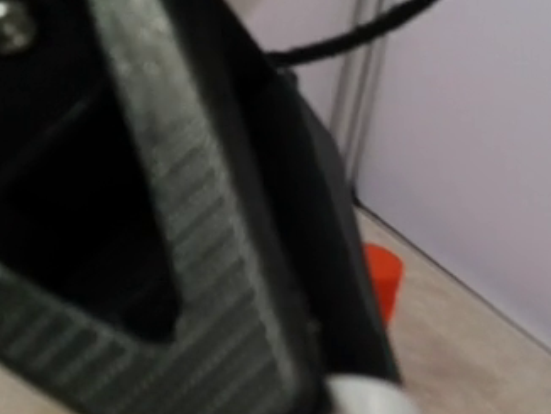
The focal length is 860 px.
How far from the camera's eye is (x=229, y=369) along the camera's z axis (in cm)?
8.1

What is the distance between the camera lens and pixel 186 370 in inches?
3.25

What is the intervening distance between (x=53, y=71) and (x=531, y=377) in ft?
1.958

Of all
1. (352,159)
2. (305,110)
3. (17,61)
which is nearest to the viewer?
(17,61)

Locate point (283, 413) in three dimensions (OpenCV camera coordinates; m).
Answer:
(0.001, 0.019, 0.078)

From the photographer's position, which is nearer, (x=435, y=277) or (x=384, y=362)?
(x=384, y=362)

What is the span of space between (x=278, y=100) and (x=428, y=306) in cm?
59.6

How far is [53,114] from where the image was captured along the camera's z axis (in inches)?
4.45

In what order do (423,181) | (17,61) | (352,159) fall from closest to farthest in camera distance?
(17,61) < (423,181) < (352,159)

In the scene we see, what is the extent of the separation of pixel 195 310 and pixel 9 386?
48.3 cm

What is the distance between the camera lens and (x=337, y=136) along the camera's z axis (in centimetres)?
95.4

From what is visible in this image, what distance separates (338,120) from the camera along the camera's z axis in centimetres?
95.6

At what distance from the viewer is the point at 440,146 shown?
0.853 metres

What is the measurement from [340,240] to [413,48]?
2.559ft

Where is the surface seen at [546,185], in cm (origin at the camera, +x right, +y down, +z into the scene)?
(23.7, -2.1, 73.6)

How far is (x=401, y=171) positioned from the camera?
911mm

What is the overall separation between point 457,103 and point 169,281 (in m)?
0.721

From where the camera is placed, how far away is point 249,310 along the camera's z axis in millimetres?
83

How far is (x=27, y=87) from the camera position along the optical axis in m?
0.110

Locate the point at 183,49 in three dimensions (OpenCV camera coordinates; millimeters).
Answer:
(-10, -18, 96)

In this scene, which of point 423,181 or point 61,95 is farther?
point 423,181

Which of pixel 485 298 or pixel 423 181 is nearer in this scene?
pixel 485 298

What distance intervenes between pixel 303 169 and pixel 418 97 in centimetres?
75.9
